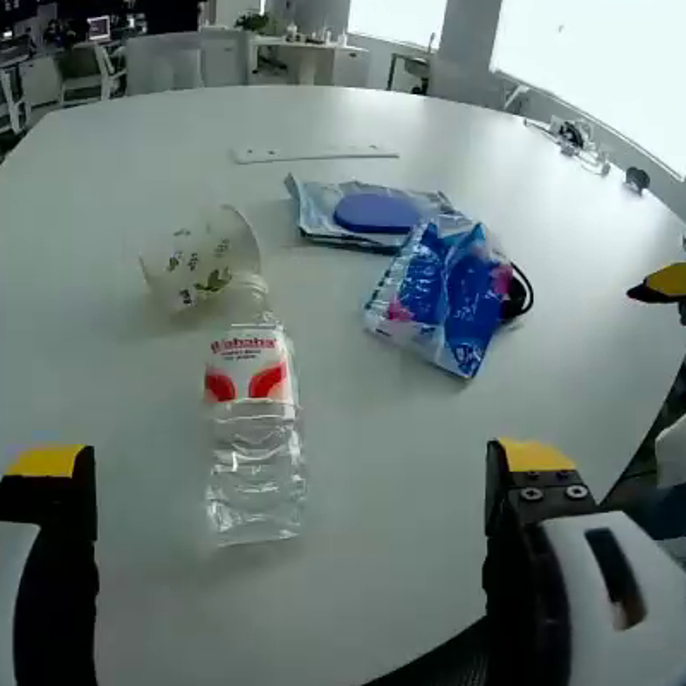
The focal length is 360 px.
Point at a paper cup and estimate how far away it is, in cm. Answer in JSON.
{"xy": [189, 266], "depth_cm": 25.4}
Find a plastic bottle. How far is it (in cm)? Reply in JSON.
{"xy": [251, 395], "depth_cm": 17.4}
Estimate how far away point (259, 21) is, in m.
2.89
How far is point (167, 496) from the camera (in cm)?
17.7
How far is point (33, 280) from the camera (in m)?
0.29
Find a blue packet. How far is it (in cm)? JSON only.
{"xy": [441, 292], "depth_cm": 26.7}
